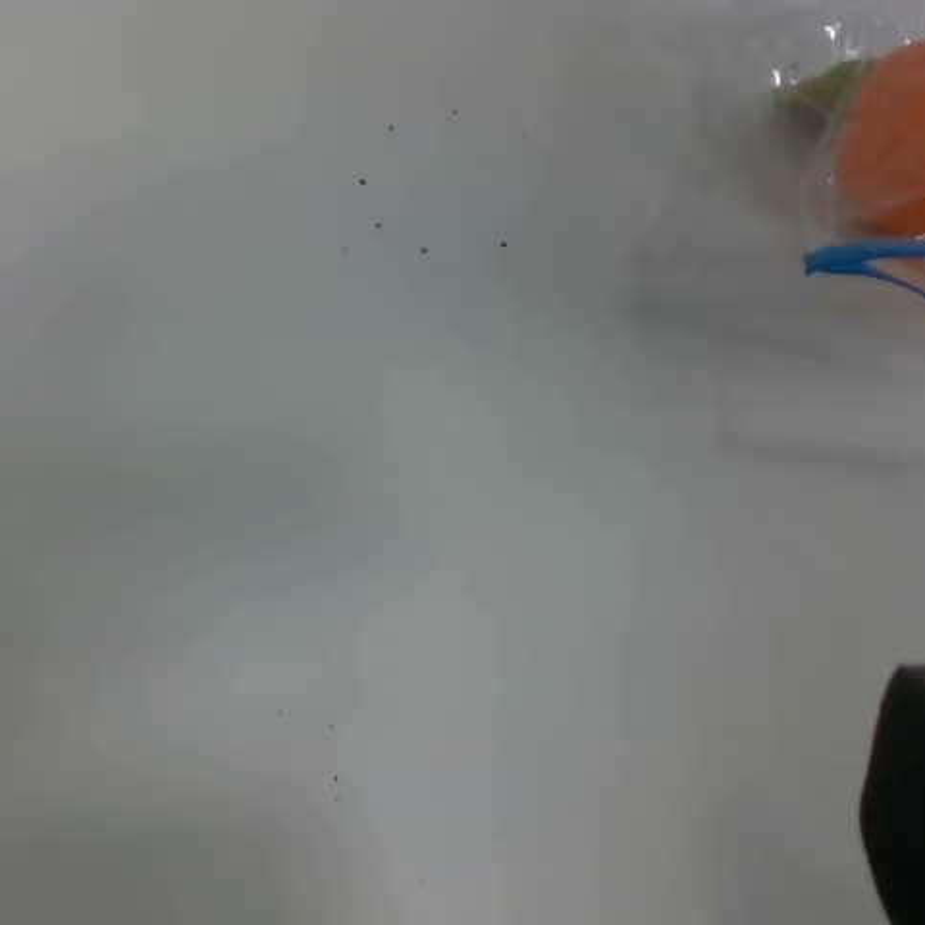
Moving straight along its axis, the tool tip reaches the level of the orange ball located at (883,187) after 34.4 centimetres.
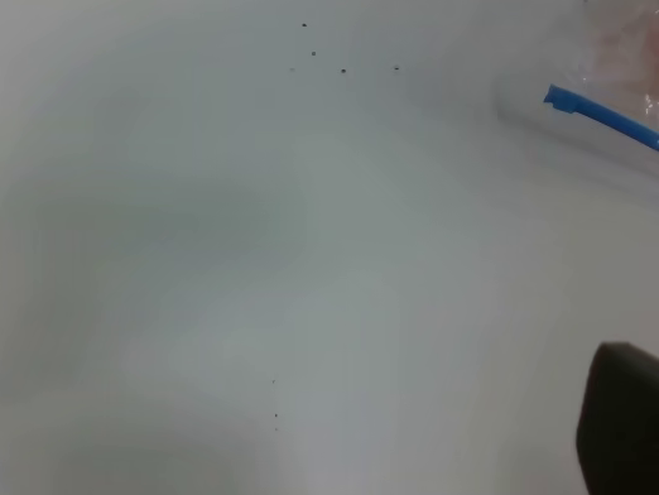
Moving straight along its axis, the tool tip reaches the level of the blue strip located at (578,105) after 29.6 centimetres.
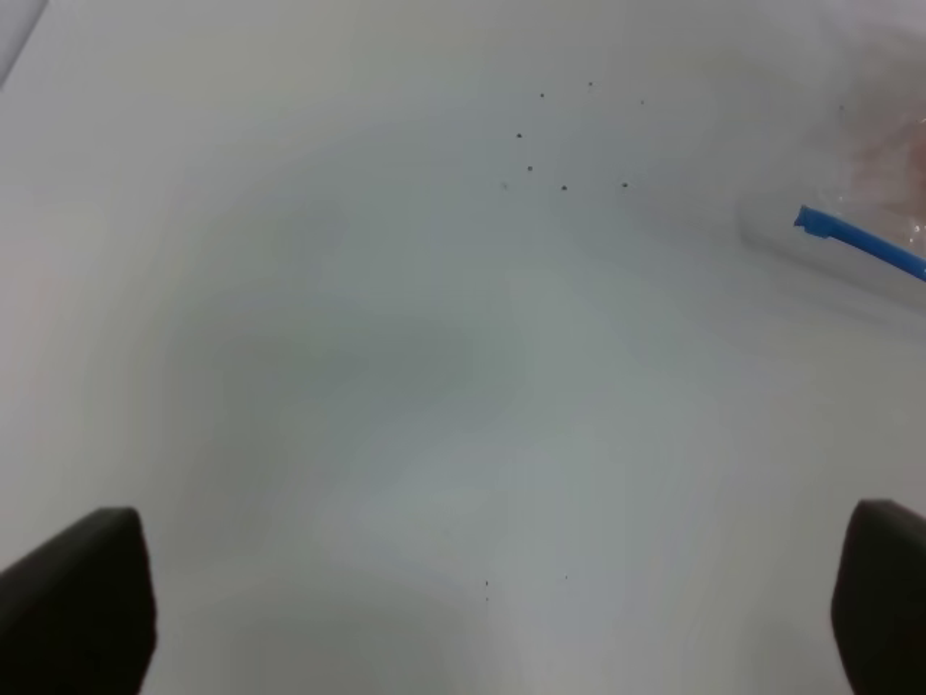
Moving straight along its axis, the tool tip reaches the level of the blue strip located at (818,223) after 30.2 centimetres.
